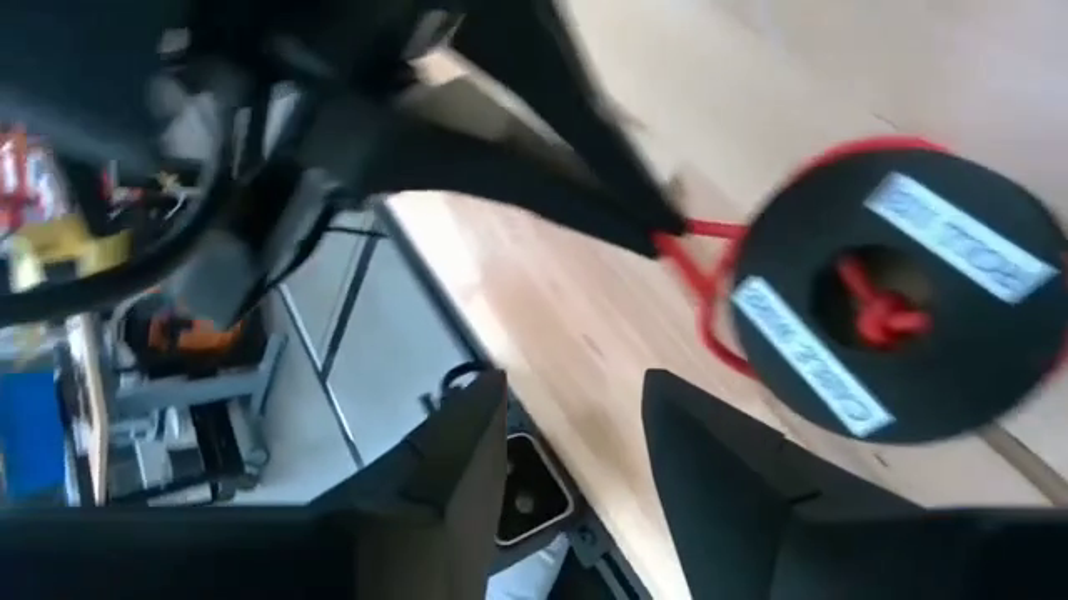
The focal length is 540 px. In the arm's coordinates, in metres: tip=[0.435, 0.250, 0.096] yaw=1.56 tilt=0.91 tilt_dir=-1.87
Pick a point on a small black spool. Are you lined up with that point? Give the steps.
Small black spool: at (943, 382)
Spot straight below the gripper: (744, 346)
Error right in the picture ≈ 0.044 m
Error up in the picture ≈ -0.001 m
Picture right, in the arm's axes = (cos(yaw), sin(yaw)) = (cos(1.56), sin(1.56)) = (0.011, 1.000)
Picture up, in the arm's axes = (-sin(yaw), cos(yaw)) = (-1.000, 0.011)
Move = error right × picture right + error up × picture up = 0.044 × (0.011, 1.000) + (-0.001) × (-1.000, 0.011) = (0.001, 0.044) m
New position = tip + move = (0.435, 0.250) + (0.001, 0.044) = (0.436, 0.294) m
Distance to move = √(0.001² + 0.044²) = 0.044 m
Lined up (within 0.02 m)? 0.044 ≥ 0.02, so no
